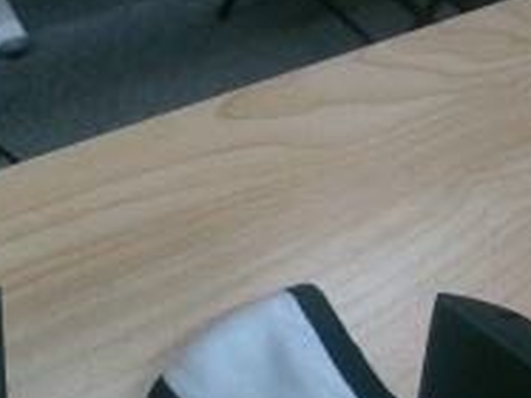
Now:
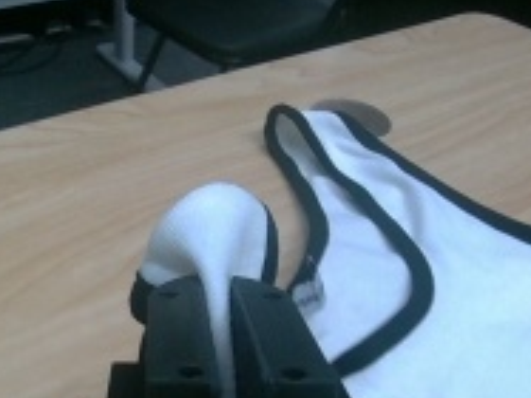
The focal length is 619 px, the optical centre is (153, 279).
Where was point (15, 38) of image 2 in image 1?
out of view
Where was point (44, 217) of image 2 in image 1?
[451, 265]
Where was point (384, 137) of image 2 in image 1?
out of view
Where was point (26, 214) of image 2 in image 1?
[417, 256]
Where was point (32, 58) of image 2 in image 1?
out of view
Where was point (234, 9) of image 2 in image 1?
out of view
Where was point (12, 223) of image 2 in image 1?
[399, 275]
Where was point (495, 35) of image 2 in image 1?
out of view
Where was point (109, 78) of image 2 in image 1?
out of view
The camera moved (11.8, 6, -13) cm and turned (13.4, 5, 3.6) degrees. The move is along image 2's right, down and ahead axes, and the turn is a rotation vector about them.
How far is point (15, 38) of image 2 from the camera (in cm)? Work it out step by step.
Same point in image 1: out of view, so can't triangulate
Depth by eye ≈ 204.5 cm
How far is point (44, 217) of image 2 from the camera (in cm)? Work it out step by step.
Same point in image 1: (451, 265)
Lens distortion: small
Corrected for the turn = (451, 265) rotated by (-13.4, -5, -3.6) degrees = (395, 393)
Shift in x = 395 - 44 = 351 px
Pixels from centre = 395 - 153 = 242 px
Depth = (focal length · move right - pixels from centre · move ahead) / shift = (619 · 11.8 - 242 · (-13)) / 351 = (7304.2 - (-3146)) / 351 = 10450.2 / 351 = 29.8 cm
